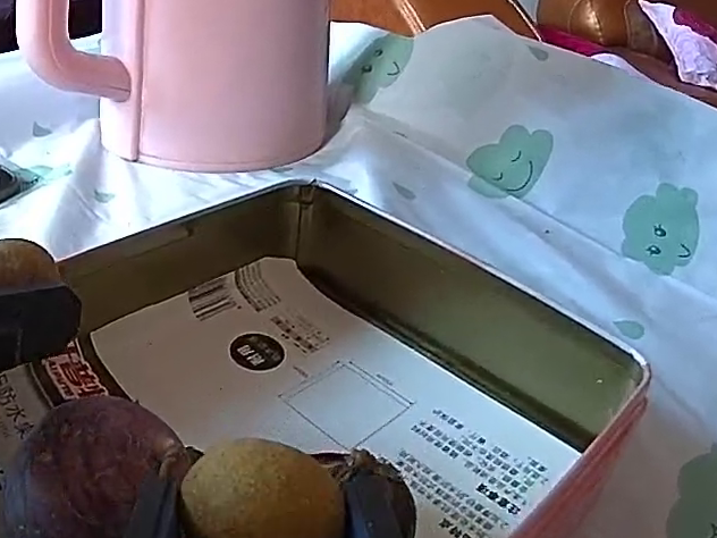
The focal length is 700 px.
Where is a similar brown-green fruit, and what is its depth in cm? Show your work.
Location: (261, 507)
Endpoints: (183, 517), (345, 517)
Span in the image = 345 - 183 = 162 px
Actual span: about 2.5 cm
Distance from the camera = focal length * actual span / span in the image = 700 * 2.5 / 162 = 10.8 cm
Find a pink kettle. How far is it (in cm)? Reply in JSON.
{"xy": [211, 67], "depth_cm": 34.6}
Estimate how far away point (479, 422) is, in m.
0.219
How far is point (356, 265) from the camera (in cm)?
26.2
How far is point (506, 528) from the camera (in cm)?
18.5
